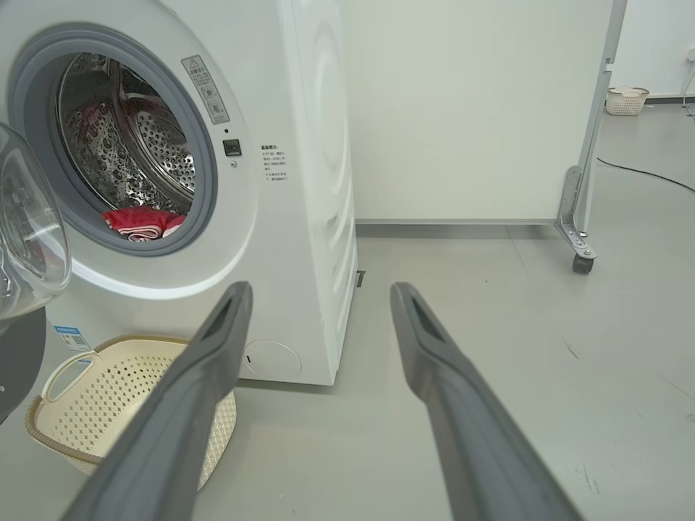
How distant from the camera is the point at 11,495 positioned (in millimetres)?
503

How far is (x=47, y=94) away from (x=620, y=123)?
273.5 centimetres

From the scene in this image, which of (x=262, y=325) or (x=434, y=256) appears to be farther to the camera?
(x=434, y=256)

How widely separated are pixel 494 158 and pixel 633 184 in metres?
0.87

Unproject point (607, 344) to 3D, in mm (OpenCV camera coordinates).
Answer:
(538, 175, 787)

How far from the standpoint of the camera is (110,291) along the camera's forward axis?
60.4 centimetres

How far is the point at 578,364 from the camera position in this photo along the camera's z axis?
0.74 m

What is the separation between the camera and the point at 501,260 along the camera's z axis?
3.585ft

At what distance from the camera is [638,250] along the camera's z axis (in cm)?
109.5

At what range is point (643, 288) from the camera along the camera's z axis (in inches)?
37.21

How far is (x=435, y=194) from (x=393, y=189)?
4.77 inches

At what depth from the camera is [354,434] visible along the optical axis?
0.61 meters

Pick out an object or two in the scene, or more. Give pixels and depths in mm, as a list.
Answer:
- basket (119, 391): 637 mm
- machine (293, 181): 471 mm

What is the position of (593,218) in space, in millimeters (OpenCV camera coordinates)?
(816, -139, 1292)

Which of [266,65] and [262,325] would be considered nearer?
[266,65]

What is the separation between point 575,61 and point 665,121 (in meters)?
1.88

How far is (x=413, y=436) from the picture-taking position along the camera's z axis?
1.994 ft

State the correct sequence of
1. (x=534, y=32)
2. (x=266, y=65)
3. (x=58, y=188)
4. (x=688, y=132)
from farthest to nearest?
(x=688, y=132)
(x=534, y=32)
(x=58, y=188)
(x=266, y=65)
